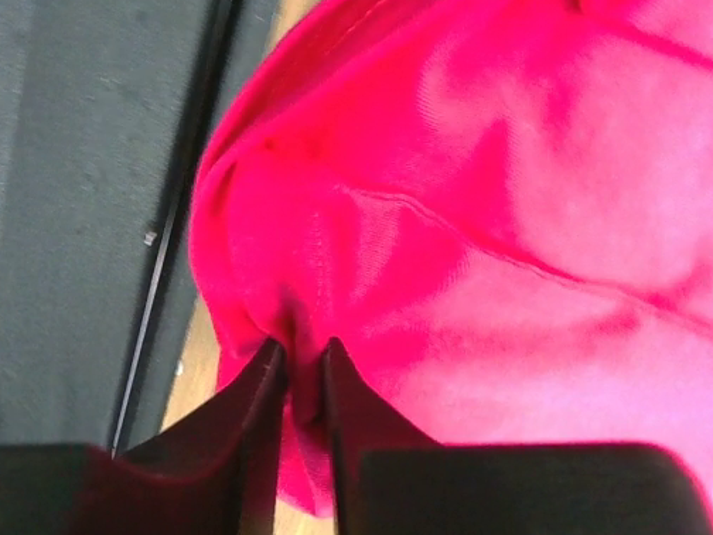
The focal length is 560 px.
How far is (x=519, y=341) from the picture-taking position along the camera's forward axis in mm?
159

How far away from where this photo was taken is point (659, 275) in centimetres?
15.7

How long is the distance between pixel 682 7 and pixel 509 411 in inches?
4.37

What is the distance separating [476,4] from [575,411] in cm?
11.7

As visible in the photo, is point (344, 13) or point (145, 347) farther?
point (145, 347)

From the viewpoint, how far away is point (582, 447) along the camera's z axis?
35 millimetres

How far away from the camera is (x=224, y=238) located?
133 millimetres

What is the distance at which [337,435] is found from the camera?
0.084 metres

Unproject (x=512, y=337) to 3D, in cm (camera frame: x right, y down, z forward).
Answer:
(4.4, 2.0, 15.8)

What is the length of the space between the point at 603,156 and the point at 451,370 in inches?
2.70

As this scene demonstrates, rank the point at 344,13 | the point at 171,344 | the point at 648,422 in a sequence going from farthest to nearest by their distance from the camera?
the point at 648,422 → the point at 171,344 → the point at 344,13

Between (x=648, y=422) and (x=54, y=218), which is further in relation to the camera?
(x=648, y=422)

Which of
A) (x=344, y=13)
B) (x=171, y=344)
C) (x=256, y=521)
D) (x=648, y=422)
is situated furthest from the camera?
(x=648, y=422)

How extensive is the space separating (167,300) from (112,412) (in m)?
0.042

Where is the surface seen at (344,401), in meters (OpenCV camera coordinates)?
(-0.002, 0.024, 0.099)

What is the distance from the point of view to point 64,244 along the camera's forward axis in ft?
0.452

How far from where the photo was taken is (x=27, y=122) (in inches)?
4.98

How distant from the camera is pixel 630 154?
14.4cm

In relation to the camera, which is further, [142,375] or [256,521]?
[142,375]

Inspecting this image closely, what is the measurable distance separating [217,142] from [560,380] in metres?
0.116

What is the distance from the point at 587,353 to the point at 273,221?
9.8 cm

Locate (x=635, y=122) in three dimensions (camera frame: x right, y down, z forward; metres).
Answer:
(0.069, -0.036, 0.141)

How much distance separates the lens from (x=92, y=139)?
0.129 metres
